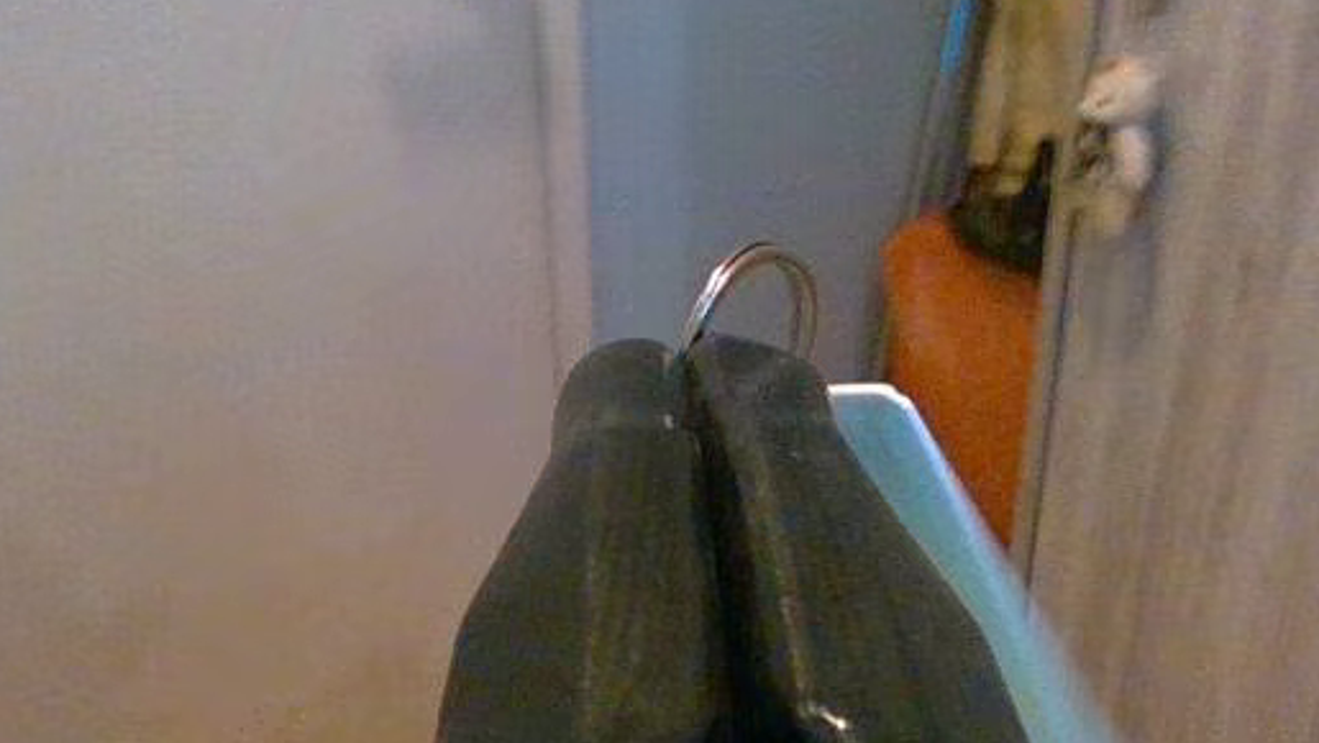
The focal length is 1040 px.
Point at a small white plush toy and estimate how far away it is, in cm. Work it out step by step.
Location: (1117, 106)
Edges: (1109, 234), (1122, 58)
Apparent size = √((1122 - 1109)² + (234 - 58)²) = 176 px
Real size ≈ 11.3 cm
Depth = focal length · real size / apparent size = 1040 · 11.3 / 176 = 66.8 cm
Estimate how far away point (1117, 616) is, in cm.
76.2
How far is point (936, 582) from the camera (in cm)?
6.7
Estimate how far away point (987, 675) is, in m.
0.062
